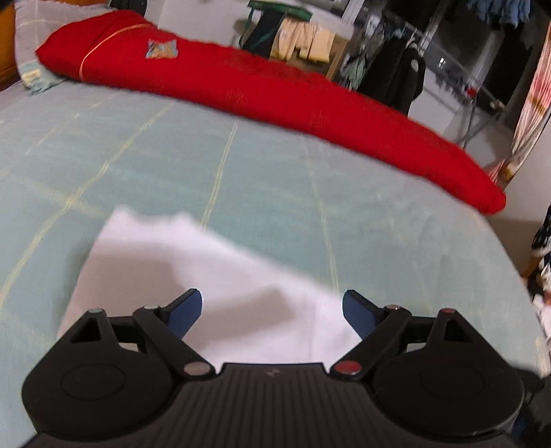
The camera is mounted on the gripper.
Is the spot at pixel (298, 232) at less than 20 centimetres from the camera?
No.
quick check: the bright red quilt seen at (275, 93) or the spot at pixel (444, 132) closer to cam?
The bright red quilt seen at (275, 93).
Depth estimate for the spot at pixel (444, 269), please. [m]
About 0.394 metres.
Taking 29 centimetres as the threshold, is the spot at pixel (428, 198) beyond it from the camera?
Yes.
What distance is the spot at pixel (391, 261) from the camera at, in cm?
About 35.2 centimetres.
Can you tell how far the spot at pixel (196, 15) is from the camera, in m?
About 1.336 metres.
